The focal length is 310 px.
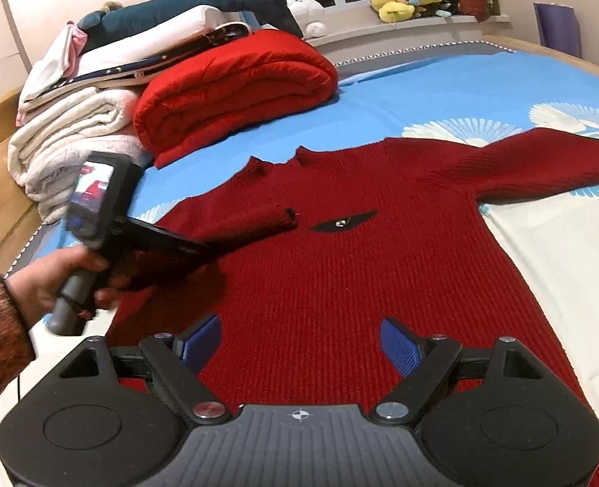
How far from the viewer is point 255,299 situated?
31.6 cm

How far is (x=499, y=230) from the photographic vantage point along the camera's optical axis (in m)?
0.29

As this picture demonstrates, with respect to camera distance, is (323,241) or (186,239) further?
(323,241)

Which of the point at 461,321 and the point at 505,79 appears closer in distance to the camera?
the point at 461,321

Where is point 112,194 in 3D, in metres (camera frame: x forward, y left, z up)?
(0.227, 0.158, 0.042)

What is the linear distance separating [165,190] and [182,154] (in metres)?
0.18

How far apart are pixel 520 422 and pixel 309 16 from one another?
4.662 ft

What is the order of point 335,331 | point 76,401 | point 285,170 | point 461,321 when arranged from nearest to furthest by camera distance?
1. point 76,401
2. point 461,321
3. point 335,331
4. point 285,170

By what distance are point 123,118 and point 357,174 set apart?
2.435 ft

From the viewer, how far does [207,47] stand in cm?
73.2

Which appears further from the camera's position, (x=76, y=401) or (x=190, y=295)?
(x=190, y=295)

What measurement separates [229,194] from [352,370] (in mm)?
350

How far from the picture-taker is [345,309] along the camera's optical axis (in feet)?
0.91

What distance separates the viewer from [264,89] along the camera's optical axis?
0.73 meters

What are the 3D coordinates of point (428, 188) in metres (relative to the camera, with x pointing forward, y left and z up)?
(0.359, -0.160, 0.069)

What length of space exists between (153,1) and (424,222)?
107.5 centimetres

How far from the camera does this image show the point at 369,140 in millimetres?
542

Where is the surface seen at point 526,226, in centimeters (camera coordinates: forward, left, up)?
(28.4, -26.0, 2.0)

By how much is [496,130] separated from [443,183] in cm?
23.9

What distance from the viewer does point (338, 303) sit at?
0.932ft

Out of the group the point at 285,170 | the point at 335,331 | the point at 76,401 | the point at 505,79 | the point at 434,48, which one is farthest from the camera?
the point at 434,48

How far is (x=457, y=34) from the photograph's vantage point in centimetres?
102.3

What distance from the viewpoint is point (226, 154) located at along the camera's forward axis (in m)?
0.71
